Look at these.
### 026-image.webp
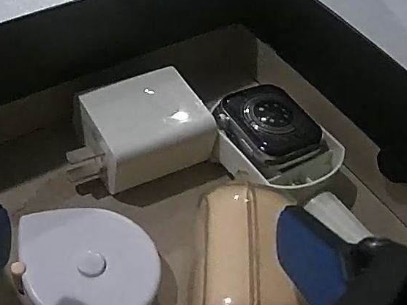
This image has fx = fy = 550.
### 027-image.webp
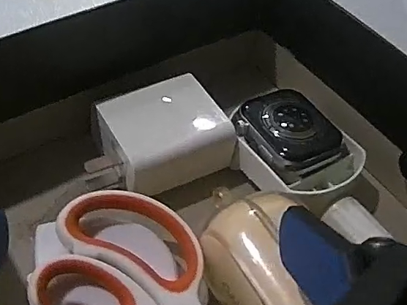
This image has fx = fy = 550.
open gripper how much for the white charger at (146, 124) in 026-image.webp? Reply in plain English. The breadth of the white charger at (146, 124) in 026-image.webp is about 0.064 m.
